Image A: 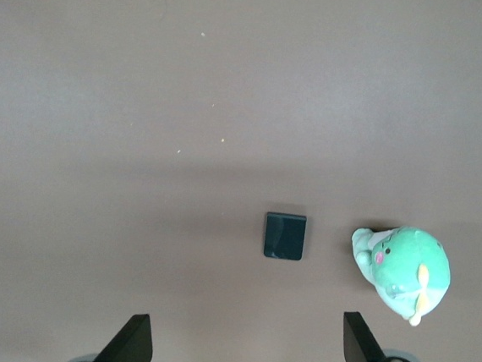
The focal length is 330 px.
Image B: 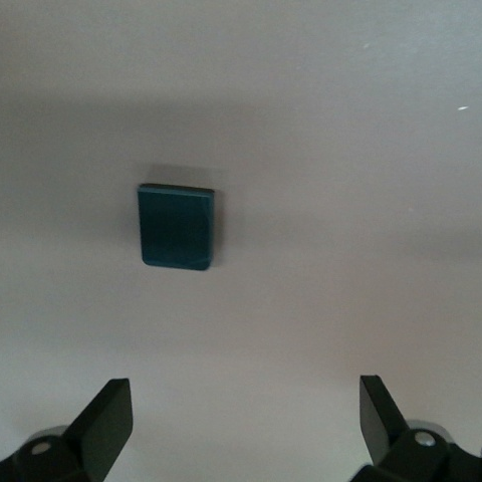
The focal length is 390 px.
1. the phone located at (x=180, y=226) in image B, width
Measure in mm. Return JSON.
{"result_mm": 72}
